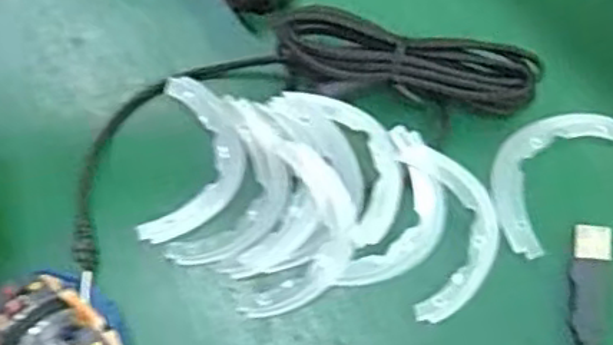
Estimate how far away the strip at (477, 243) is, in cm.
29.2
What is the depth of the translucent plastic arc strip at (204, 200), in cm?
30.5
